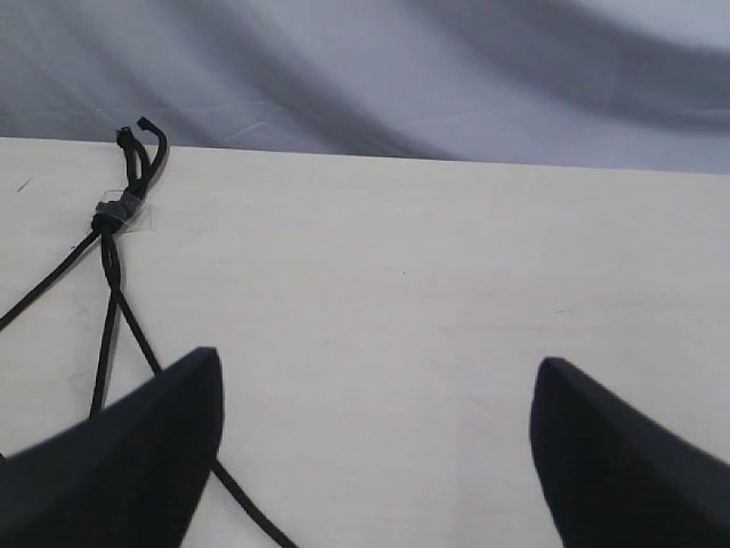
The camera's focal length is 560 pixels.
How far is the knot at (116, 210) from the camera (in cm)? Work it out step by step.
True size ≈ 5.0 cm
Opposite edges: (92, 228), (136, 196)
Size in the image = √((136 - 92)² + (228 - 196)²) = 54 px
Depth = focal length · true size / size in the image = 560 · 5.0 / 54 = 51.9 cm
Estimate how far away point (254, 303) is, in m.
0.47
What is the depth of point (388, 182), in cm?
56.4
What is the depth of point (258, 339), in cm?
44.3
